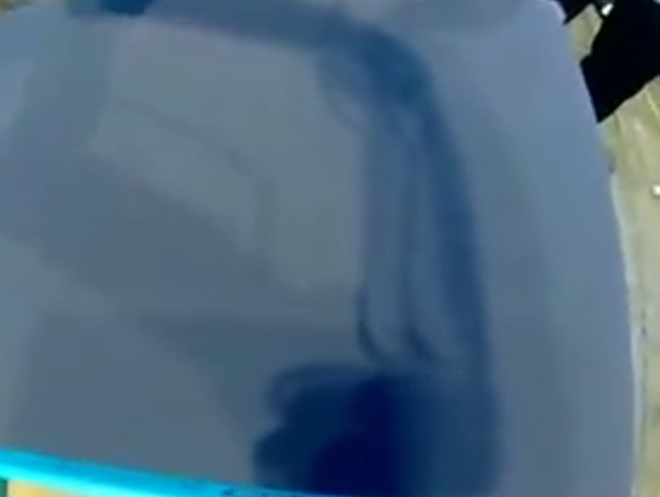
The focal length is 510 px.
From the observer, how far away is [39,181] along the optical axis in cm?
50.2

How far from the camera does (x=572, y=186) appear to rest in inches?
19.93

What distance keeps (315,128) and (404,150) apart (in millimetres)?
94

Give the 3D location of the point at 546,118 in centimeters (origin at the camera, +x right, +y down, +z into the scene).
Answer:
(25.1, -15.7, 54.1)

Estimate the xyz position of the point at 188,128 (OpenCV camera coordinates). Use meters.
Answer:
(-0.148, -0.133, 0.525)

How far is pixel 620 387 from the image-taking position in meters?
0.421

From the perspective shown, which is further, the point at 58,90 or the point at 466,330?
the point at 58,90

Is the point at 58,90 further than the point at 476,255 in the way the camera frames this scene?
Yes

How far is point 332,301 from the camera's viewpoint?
0.448 meters

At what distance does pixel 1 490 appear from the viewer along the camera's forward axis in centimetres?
35.7

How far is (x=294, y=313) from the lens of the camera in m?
0.443

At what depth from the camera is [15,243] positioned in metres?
0.472

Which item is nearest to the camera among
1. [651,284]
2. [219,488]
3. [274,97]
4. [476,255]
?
[219,488]

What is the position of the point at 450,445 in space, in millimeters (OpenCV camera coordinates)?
(105, 162, 400)

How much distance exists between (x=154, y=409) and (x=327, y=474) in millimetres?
160

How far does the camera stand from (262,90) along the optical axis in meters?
0.546

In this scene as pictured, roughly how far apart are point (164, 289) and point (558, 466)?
15.60 inches

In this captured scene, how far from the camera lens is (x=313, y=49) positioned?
1.879 ft

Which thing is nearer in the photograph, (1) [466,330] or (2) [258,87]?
(1) [466,330]

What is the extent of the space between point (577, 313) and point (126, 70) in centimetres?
57.0

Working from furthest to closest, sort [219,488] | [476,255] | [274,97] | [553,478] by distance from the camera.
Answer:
[274,97] > [476,255] > [553,478] > [219,488]

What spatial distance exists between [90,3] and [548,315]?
71.7 centimetres

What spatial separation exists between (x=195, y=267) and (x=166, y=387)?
0.114 meters
